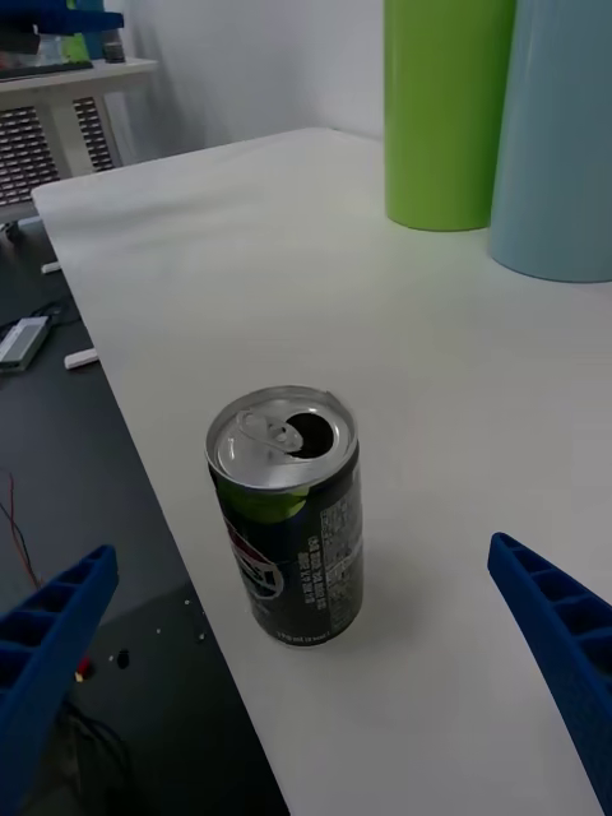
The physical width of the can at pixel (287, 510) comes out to 0.05 m.
